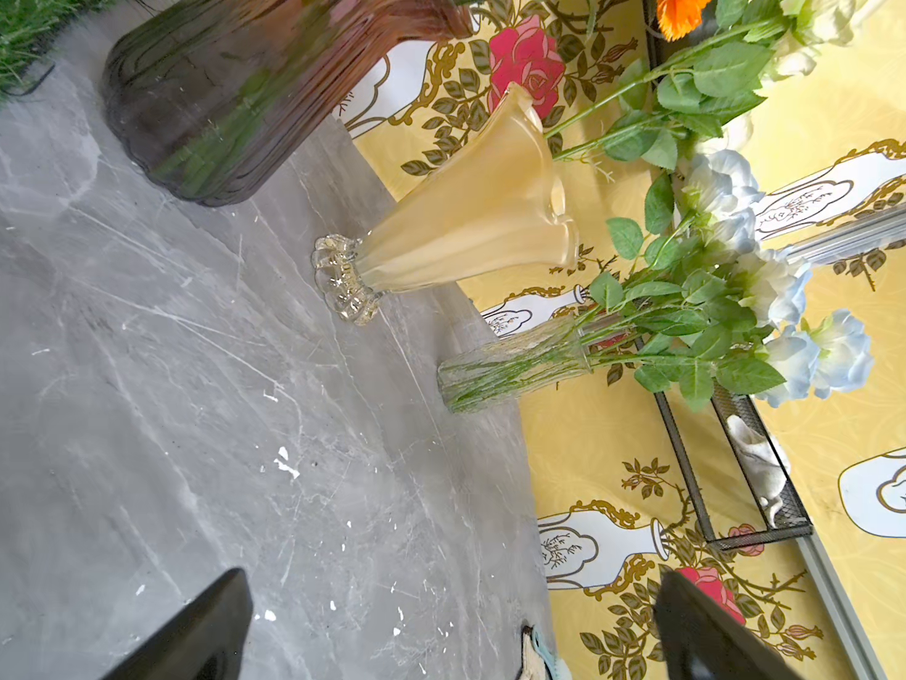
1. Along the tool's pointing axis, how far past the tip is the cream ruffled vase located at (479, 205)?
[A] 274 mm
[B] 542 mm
A
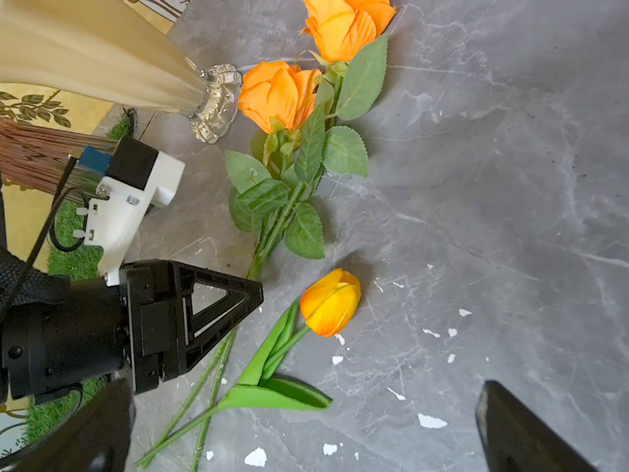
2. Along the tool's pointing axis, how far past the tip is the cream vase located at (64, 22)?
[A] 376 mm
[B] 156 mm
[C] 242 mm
C
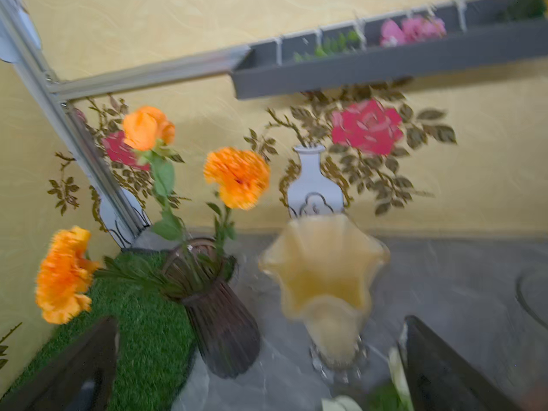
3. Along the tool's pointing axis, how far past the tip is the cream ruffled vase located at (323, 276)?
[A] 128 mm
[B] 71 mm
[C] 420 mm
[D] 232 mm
D
